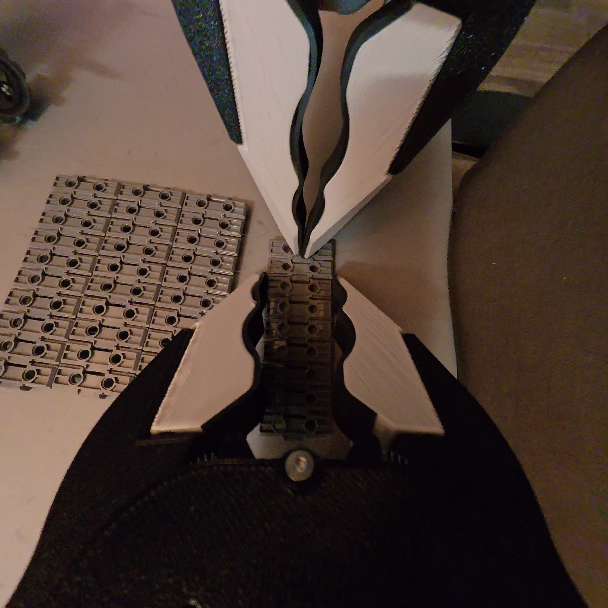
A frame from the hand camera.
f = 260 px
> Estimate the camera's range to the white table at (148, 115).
It's about 175 mm away.
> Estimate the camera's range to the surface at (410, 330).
It's about 152 mm away.
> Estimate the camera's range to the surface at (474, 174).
It's about 171 mm away.
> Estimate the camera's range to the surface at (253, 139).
It's about 93 mm away.
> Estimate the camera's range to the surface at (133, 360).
It's about 133 mm away.
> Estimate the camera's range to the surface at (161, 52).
It's about 187 mm away.
